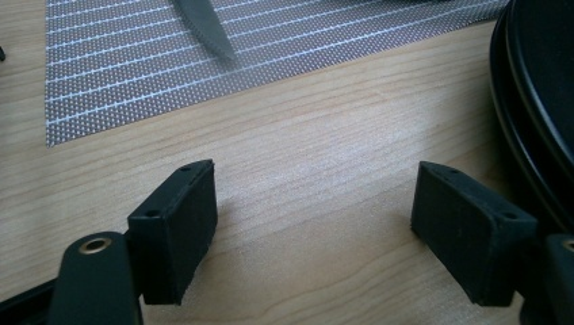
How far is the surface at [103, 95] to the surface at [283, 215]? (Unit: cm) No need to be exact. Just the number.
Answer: 10
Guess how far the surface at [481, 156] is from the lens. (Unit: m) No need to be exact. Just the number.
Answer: 0.12
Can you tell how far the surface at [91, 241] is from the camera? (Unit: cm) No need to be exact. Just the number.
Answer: 6
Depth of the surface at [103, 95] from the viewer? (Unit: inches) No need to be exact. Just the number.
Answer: 5
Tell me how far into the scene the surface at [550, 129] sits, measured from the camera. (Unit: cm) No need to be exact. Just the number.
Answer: 8
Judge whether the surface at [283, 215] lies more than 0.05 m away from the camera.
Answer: yes
